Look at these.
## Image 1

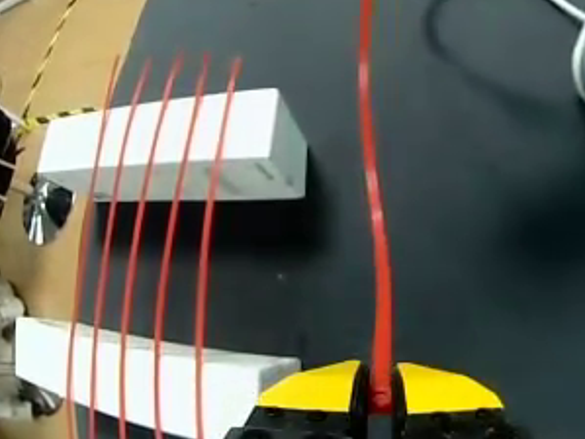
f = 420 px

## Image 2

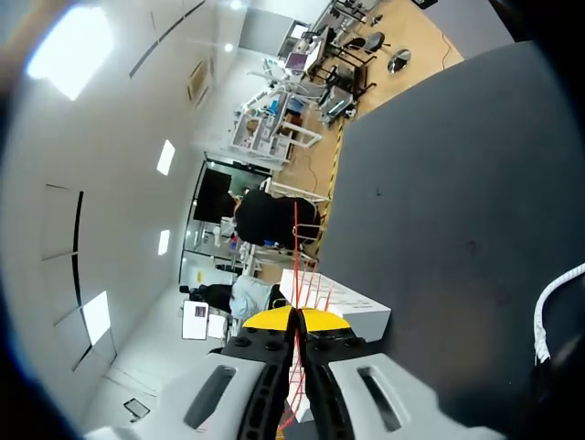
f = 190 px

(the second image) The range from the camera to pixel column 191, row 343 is 2746 mm.
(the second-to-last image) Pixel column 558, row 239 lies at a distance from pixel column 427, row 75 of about 224 mm.
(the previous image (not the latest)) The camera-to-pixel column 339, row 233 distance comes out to 398 mm.
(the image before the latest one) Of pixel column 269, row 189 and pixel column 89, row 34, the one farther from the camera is pixel column 89, row 34.
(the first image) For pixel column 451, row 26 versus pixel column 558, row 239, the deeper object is pixel column 451, row 26.
